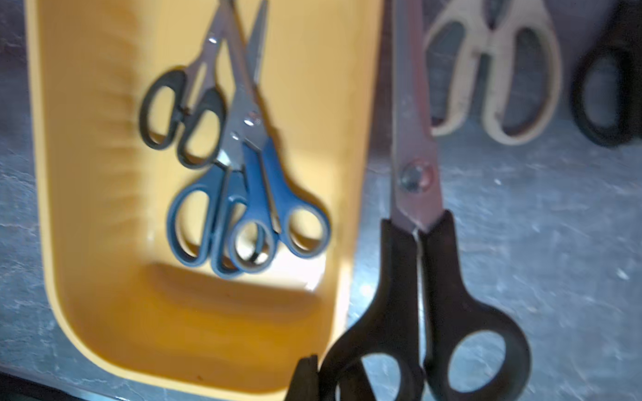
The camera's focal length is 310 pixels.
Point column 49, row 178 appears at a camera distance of 164 mm.
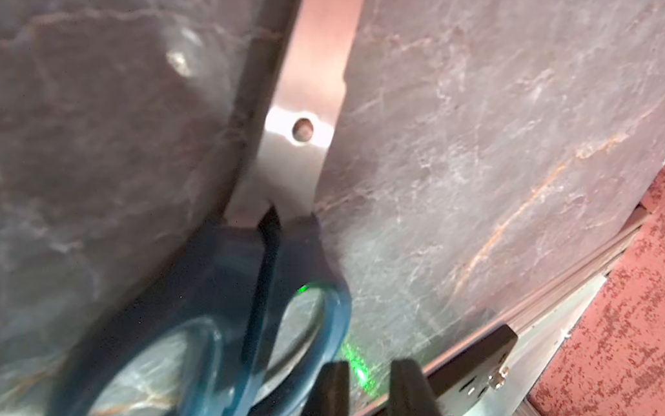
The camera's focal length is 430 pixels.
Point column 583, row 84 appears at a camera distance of 147 mm.
